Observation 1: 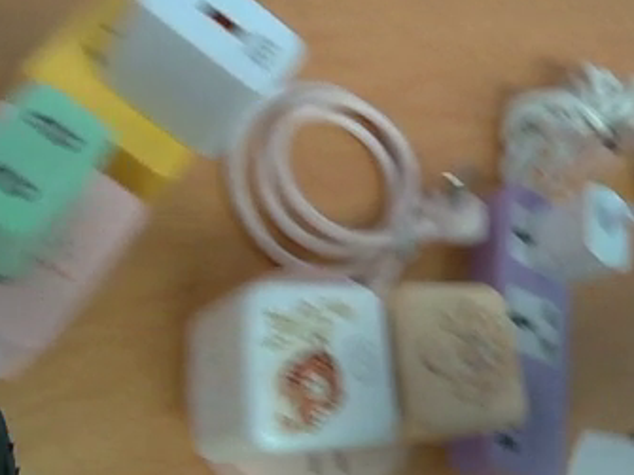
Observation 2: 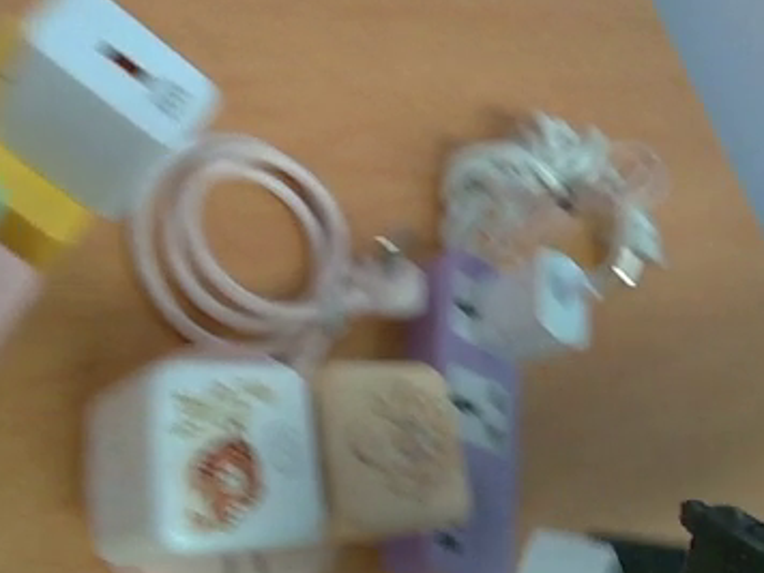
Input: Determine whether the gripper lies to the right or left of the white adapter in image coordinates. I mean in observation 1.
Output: Right.
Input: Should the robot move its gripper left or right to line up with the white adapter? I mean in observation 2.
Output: Left.
